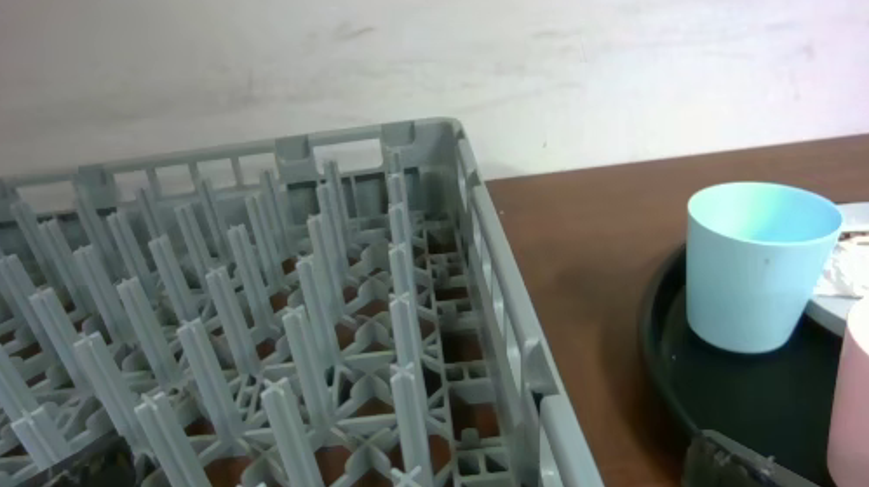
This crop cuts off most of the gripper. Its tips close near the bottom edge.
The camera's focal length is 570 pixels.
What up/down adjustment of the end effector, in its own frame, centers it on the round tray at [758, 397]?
down 13.0 centimetres
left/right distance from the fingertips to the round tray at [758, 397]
right 19.1 centimetres
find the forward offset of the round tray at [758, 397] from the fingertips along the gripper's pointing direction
around 17.7 centimetres
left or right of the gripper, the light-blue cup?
right
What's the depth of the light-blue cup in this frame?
around 34.3 centimetres
